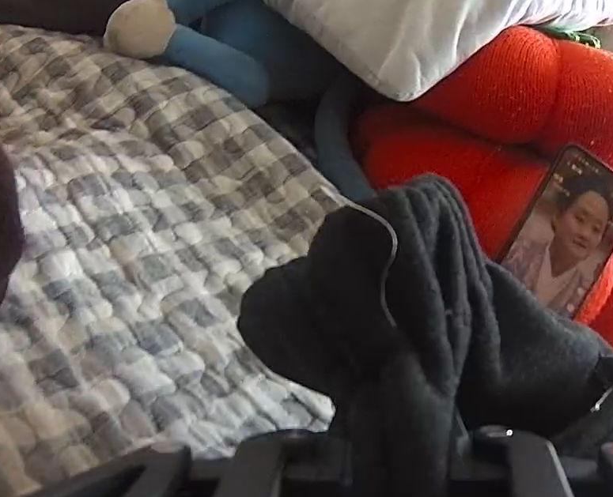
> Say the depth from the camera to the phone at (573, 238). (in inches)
15.7
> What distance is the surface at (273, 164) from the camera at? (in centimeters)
41.8
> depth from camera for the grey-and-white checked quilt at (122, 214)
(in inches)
12.8
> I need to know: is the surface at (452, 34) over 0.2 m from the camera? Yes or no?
Yes.
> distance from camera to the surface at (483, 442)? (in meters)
0.095
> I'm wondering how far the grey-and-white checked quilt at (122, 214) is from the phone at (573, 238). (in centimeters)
30.5
